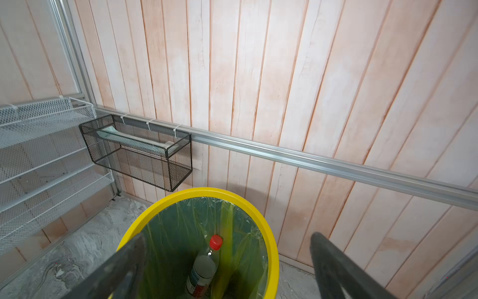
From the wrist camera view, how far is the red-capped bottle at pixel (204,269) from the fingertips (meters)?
About 0.390 m
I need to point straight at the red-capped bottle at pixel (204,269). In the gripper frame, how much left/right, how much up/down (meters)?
Left: 0.052 m, down: 0.344 m
